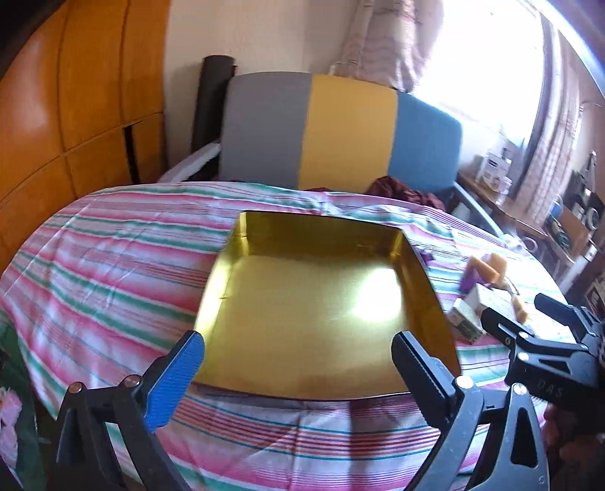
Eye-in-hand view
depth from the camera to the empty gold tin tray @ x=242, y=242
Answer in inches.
approx. 15in

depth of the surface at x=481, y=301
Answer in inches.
approx. 11in

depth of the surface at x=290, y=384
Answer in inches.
approx. 9in

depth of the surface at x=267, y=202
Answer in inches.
approx. 19in

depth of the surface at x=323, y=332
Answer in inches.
approx. 11in

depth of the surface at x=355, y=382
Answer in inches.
approx. 9in

